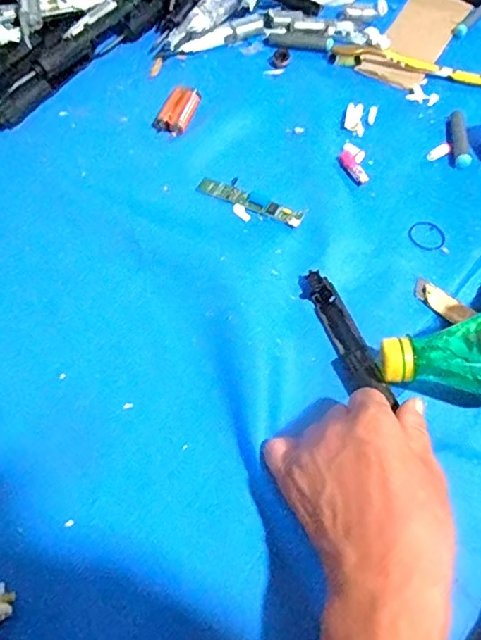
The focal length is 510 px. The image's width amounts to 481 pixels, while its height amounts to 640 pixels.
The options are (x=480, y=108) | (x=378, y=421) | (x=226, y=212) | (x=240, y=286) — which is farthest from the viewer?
(x=480, y=108)

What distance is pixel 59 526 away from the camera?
1.030ft

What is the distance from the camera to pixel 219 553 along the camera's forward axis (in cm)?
30.9

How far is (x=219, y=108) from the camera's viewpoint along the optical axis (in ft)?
1.630

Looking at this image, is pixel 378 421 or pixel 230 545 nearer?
pixel 378 421

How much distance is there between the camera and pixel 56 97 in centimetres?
50.3

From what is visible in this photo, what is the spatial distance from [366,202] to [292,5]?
0.276m

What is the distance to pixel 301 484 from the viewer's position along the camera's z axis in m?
0.279

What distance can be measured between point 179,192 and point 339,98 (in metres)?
0.197

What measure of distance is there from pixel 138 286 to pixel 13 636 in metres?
0.235

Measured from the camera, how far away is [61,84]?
20.20 inches

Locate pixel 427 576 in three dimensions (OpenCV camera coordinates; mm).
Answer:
(85, 117, 231)

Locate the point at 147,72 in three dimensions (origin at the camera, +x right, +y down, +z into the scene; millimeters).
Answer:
(-95, -253, 527)

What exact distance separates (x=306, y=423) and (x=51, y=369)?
182 millimetres

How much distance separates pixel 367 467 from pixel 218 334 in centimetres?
15.1

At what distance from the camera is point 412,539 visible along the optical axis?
0.239 m

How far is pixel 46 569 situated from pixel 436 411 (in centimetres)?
26.8

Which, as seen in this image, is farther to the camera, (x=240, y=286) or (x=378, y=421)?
(x=240, y=286)

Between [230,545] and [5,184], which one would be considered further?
[5,184]

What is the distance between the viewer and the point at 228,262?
15.96 inches

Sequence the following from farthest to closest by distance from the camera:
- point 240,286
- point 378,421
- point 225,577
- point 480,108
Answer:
1. point 480,108
2. point 240,286
3. point 225,577
4. point 378,421

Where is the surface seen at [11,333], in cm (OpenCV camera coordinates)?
(-16.6, 1.0, 37.4)

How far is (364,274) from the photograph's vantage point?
407mm
